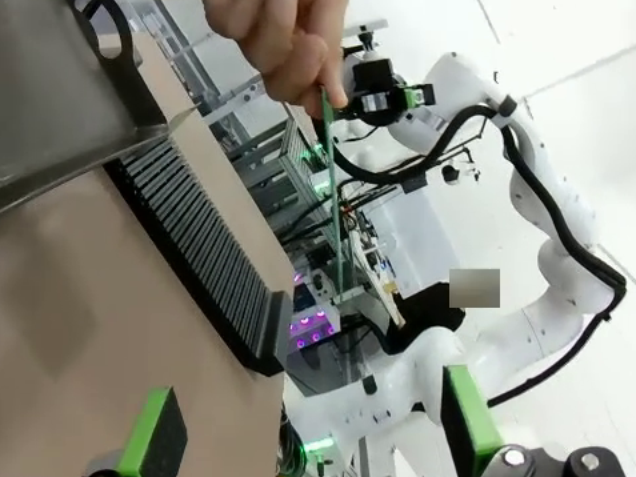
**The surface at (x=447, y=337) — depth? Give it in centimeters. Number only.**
95.5

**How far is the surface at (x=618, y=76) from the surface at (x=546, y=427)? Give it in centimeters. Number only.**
325.9

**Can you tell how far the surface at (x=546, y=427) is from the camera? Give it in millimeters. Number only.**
2853

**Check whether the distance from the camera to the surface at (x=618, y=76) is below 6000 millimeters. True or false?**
True

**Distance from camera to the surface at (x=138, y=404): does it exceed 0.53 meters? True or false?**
False

